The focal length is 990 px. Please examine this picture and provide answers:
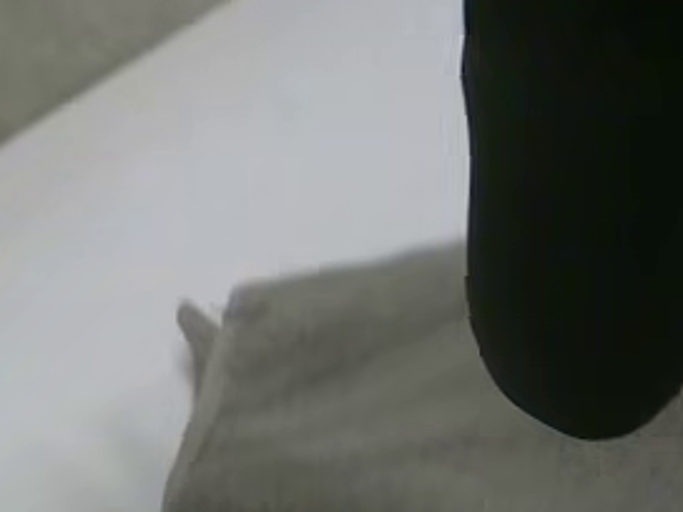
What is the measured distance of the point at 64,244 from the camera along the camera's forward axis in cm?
53.9

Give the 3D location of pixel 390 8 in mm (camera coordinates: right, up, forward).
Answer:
(31, 168, 683)

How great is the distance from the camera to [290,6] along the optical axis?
0.75 meters

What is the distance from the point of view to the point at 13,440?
407 millimetres

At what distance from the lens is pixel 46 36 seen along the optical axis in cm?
71.4

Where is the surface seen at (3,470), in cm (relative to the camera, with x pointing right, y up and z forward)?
(-13.9, -8.9, 39.2)

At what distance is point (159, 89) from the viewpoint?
69.1 centimetres

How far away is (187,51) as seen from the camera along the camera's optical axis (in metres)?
0.74

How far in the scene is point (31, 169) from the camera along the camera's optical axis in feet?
2.12

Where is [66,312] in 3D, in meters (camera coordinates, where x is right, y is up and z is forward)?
(-0.137, -0.029, 0.479)

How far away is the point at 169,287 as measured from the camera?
47.1cm

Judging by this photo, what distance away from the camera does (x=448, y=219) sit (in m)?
0.45
